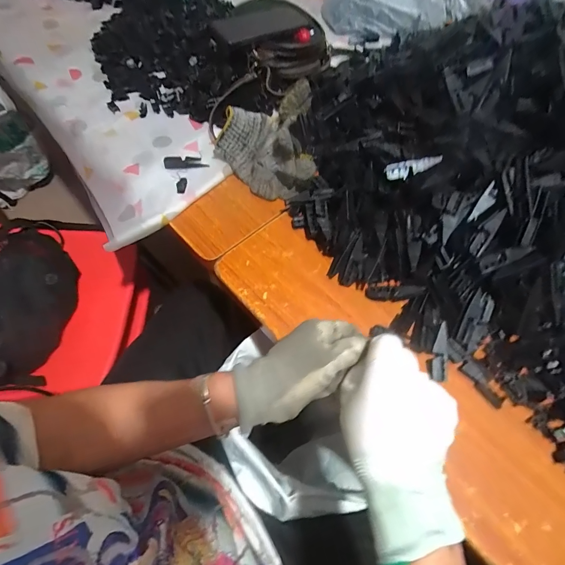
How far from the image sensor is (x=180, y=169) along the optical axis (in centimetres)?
50.9

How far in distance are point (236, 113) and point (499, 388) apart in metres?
0.490

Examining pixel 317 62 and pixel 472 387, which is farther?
pixel 317 62

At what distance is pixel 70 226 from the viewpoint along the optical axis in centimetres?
67.3

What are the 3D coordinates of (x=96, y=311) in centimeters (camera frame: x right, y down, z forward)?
(-35.0, 5.5, 62.9)

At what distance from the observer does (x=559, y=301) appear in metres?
0.351

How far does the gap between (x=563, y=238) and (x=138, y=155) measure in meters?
0.567

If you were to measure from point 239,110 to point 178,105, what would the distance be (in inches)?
5.91

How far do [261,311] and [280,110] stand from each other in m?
0.339

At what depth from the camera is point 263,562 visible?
1.114ft

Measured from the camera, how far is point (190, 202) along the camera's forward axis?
0.479 m

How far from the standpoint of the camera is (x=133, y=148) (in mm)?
526

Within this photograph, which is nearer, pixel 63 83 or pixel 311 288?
pixel 311 288

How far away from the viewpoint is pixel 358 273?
1.391ft

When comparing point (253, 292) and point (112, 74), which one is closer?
point (253, 292)

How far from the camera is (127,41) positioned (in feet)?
2.062

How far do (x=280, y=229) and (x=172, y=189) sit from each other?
173mm

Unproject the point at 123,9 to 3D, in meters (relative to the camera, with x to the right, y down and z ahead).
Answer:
(-0.344, -0.590, 0.724)

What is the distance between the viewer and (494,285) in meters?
0.371

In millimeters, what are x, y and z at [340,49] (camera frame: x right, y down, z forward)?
(114, -463, 664)

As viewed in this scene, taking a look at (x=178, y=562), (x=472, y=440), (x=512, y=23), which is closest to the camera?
(x=178, y=562)

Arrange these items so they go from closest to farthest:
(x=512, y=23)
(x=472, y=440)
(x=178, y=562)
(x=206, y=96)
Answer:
(x=178, y=562), (x=472, y=440), (x=512, y=23), (x=206, y=96)

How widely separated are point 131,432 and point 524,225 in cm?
45.0
